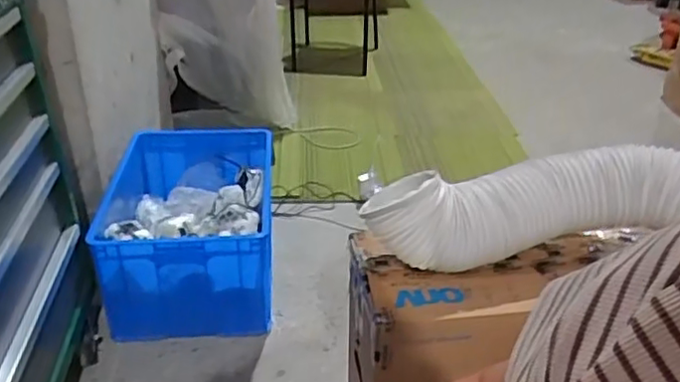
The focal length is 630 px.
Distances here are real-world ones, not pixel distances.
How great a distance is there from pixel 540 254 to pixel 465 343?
0.726 ft

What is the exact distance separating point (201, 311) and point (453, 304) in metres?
0.797

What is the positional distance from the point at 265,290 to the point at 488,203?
78.6 cm

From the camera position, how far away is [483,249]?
40.59 inches

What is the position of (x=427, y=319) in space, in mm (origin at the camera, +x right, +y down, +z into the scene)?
(137, 200, 978)

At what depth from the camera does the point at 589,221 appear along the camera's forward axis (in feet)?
3.513

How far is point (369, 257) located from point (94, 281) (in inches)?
33.58

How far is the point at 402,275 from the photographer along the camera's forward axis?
1051 mm

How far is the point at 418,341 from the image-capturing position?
99.3 centimetres

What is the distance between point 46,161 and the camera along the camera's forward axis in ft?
4.231

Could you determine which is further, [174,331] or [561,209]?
[174,331]

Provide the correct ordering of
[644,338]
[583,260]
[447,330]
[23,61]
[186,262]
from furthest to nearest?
[186,262] > [23,61] > [583,260] > [447,330] > [644,338]

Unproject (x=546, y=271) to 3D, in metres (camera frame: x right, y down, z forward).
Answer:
(0.351, 0.136, 1.073)

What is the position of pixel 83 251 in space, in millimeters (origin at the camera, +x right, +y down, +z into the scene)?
(-621, 145, 1522)

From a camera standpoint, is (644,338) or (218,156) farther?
(218,156)

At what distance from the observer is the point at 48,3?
1.475 meters

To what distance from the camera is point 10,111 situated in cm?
123.6

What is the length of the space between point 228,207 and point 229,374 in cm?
51.3

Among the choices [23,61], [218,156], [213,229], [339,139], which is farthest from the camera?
[339,139]

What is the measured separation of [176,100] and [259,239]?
135.2 cm

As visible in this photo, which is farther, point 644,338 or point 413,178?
point 413,178

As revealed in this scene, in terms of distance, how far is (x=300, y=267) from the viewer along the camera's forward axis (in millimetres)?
1861

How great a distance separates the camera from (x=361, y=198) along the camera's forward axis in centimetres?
219.3
